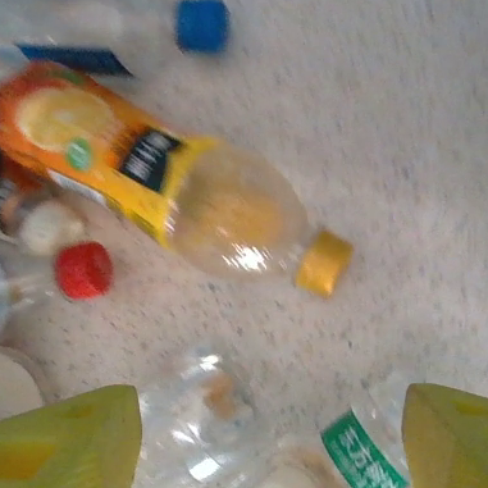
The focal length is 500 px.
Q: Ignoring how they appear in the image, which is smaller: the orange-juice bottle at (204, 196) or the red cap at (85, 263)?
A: the red cap
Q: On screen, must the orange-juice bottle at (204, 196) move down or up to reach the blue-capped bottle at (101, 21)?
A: up
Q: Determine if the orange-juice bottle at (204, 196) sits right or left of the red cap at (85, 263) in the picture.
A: right
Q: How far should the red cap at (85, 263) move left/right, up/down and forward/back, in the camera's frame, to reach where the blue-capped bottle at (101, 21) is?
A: 0.3 cm right, then 13.0 cm up, then 1.5 cm forward
